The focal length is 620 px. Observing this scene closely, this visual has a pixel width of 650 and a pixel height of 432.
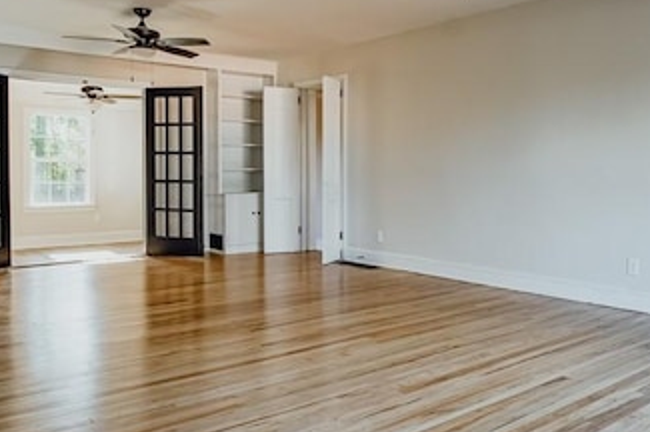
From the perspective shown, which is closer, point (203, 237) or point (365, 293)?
point (365, 293)

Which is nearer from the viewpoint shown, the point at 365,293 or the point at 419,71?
the point at 365,293

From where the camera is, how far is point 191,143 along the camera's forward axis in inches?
341

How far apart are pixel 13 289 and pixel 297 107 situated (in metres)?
4.31

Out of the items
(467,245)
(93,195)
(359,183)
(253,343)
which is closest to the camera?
(253,343)

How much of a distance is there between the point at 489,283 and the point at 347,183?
8.20 feet

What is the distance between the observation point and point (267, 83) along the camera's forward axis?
9144 millimetres

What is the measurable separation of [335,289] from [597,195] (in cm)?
255

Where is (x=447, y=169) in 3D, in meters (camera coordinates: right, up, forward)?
(1.32, 0.51, 6.61)

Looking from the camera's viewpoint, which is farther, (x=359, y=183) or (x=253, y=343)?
(x=359, y=183)

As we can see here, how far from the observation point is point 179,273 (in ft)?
23.4

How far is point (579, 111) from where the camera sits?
17.5 ft

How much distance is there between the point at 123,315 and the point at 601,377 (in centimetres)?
352

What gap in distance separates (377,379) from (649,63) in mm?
3452

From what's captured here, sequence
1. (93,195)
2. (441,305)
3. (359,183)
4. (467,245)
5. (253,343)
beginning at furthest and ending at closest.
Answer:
(93,195), (359,183), (467,245), (441,305), (253,343)

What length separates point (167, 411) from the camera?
118 inches

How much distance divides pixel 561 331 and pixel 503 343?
0.58 meters

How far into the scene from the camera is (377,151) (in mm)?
7535

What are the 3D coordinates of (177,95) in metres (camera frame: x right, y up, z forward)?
(-2.00, 1.66, 8.62)

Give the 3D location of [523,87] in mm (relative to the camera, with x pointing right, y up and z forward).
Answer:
(1888, 1227, 5791)

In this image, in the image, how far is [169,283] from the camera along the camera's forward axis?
6501 millimetres

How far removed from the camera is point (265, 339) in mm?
4262

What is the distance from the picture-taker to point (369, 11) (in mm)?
6137
